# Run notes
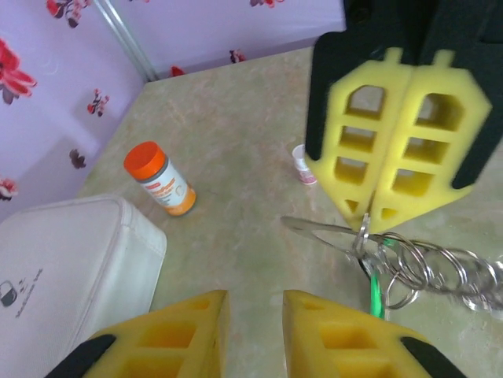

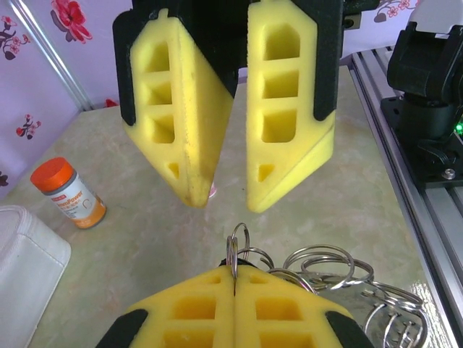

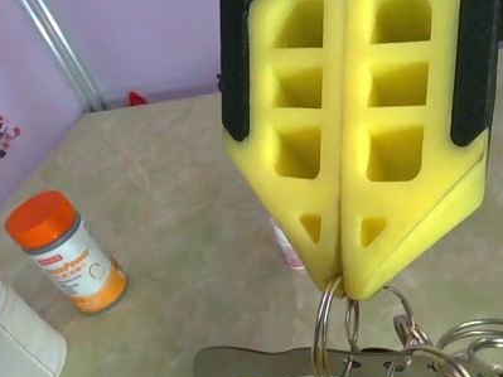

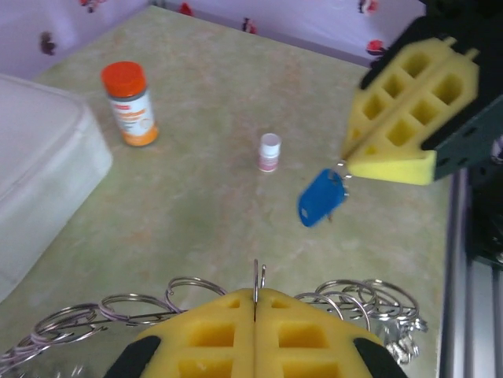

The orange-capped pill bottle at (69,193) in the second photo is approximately 48 millimetres in width.
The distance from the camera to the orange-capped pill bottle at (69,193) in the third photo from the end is 396 millimetres.
